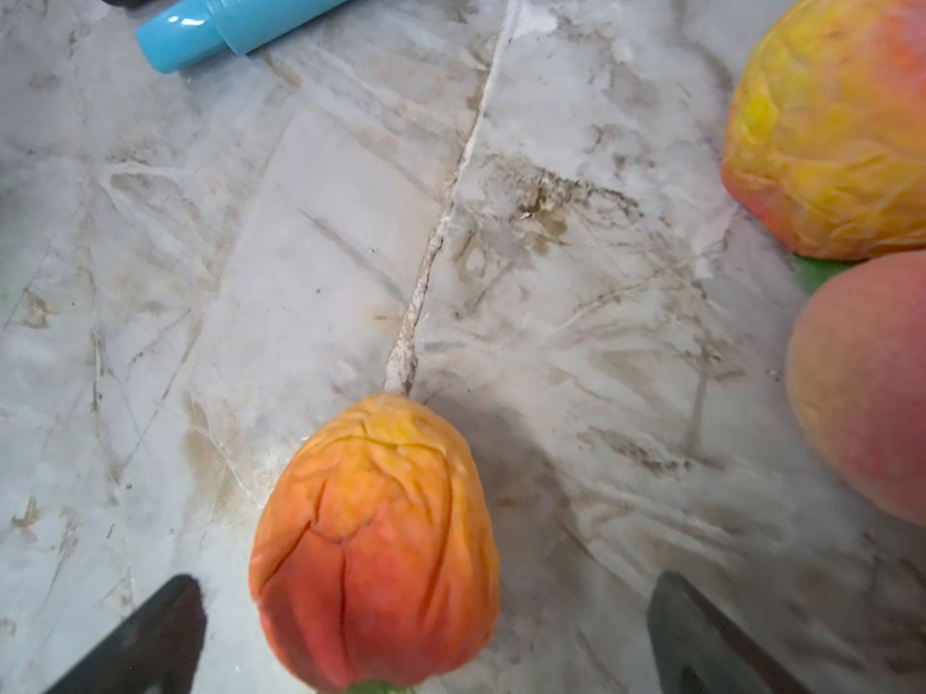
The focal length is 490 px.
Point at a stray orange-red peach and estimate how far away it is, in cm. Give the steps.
Location: (375, 494)
Opposite edges: (248, 579), (489, 515)
Size in the image = √((489 − 248)² + (579 − 515)²) = 249 px
Physical size ≈ 5.9 cm
Depth = focal length × physical size ÷ size in the image = 490 × 5.9 ÷ 249 = 11.6 cm
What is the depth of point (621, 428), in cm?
15.3
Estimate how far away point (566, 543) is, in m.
0.15
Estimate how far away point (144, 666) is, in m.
0.08
